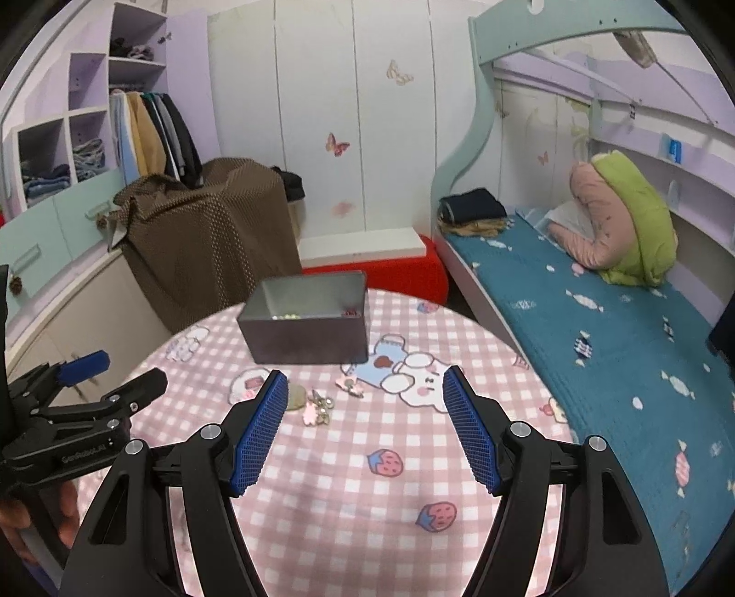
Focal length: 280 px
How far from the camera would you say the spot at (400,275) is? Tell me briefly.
The scene depth at the spot at (400,275) is 53.2 inches.
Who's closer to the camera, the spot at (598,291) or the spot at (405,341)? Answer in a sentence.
For the spot at (598,291) versus the spot at (405,341), closer to the camera is the spot at (405,341).
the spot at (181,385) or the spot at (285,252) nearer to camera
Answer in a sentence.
Comparing the spot at (181,385) and the spot at (285,252), the smaller distance from the camera belongs to the spot at (181,385).
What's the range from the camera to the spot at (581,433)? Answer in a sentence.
Relative to the camera, the spot at (581,433) sits at a depth of 17.2 inches.
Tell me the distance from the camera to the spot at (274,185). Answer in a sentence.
From where the picture was taken, the spot at (274,185) is about 39.8 inches away.
